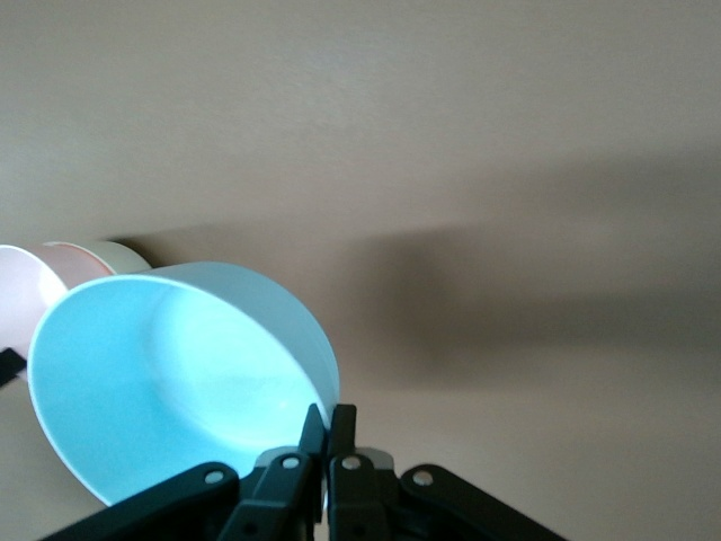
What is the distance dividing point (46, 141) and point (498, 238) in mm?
374

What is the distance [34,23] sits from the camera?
0.331m

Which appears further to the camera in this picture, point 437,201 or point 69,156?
point 69,156

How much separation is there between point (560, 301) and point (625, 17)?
16.4 centimetres

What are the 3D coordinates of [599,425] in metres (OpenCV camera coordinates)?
(0.167, 0.108, 0.305)

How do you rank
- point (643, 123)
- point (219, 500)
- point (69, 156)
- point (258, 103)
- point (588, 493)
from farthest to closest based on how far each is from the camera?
point (69, 156) → point (588, 493) → point (258, 103) → point (643, 123) → point (219, 500)

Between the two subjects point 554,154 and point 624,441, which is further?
point 624,441

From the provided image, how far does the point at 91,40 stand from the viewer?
32.2 centimetres

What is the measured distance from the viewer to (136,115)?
332mm

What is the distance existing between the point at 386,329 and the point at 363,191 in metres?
0.104

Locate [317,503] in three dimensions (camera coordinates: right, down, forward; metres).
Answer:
(-0.013, 0.066, 0.123)

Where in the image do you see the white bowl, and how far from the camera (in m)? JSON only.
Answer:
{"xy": [112, 257], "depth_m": 0.350}

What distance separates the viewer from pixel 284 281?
0.341 m

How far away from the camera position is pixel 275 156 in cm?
31.1

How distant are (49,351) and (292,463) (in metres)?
0.105

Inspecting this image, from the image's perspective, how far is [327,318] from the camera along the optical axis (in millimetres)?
340

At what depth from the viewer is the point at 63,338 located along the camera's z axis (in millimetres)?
159

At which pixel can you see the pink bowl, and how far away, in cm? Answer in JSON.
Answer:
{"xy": [24, 296], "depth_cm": 37.5}

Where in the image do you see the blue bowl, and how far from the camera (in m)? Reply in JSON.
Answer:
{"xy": [157, 382], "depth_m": 0.195}

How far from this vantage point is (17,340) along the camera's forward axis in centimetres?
37.5
